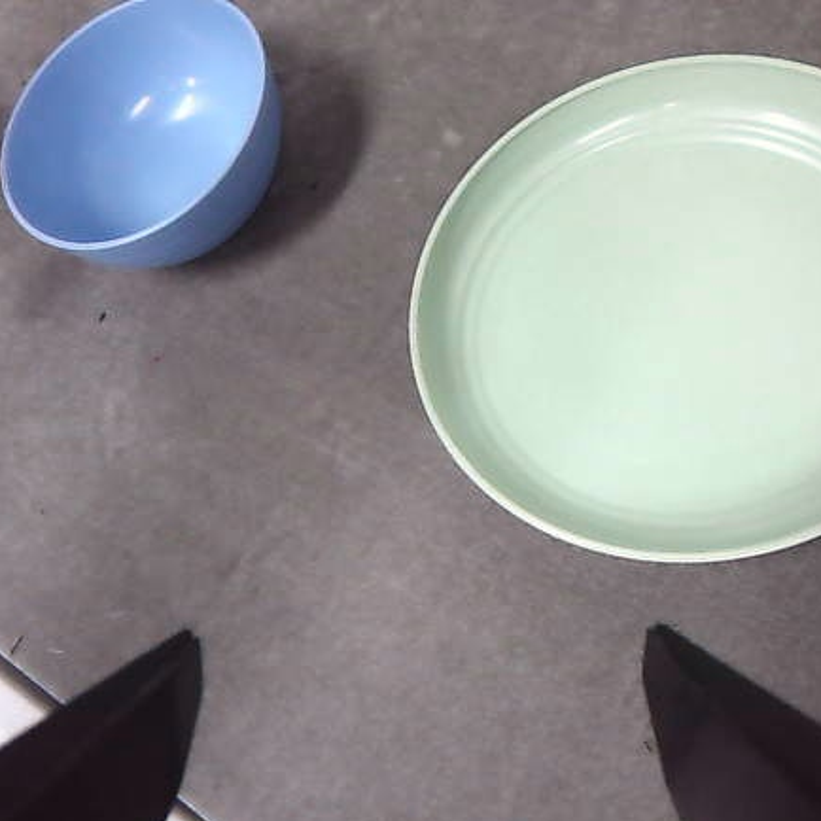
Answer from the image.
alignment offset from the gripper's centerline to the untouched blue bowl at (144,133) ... left by 13.9 cm, then up by 6.5 cm
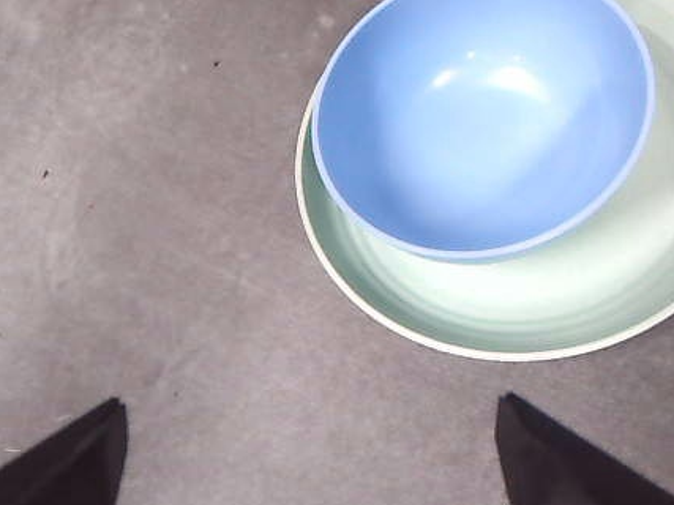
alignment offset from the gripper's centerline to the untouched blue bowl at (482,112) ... right by 8.5 cm, then up by 0.7 cm
